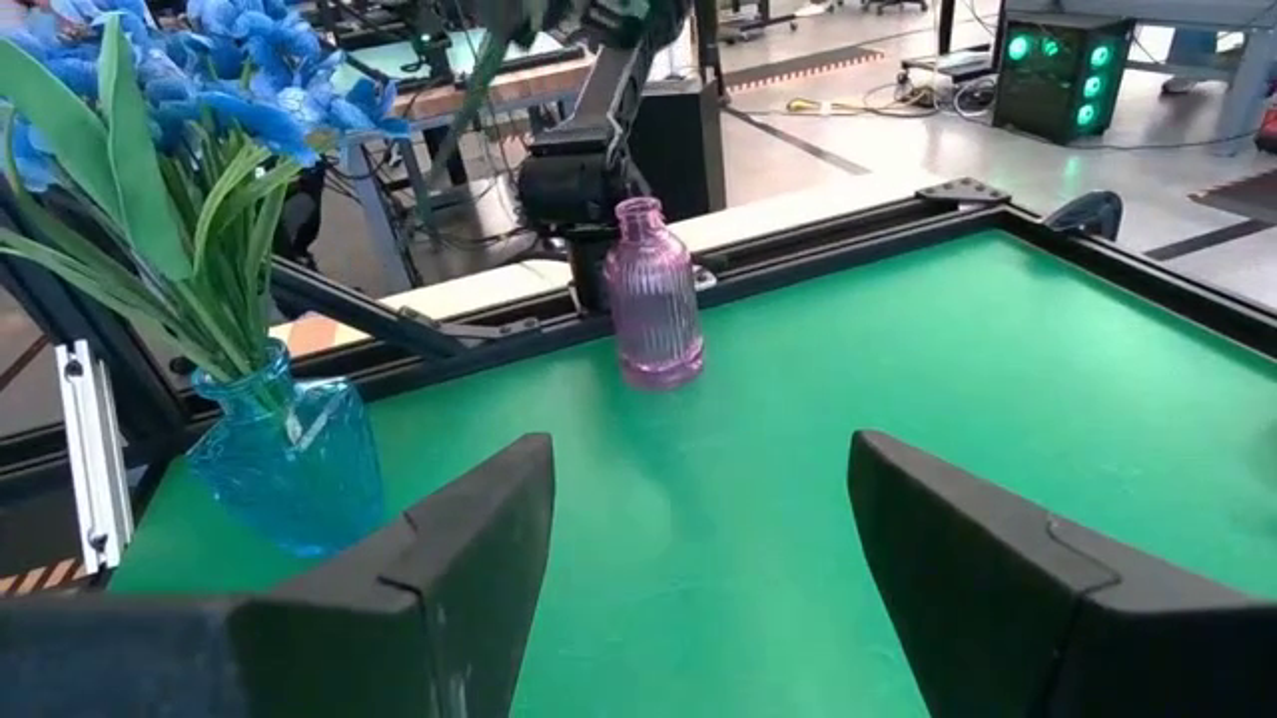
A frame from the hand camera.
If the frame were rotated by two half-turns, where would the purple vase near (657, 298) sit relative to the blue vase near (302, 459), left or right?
right
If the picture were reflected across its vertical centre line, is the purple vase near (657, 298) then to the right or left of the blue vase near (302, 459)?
left
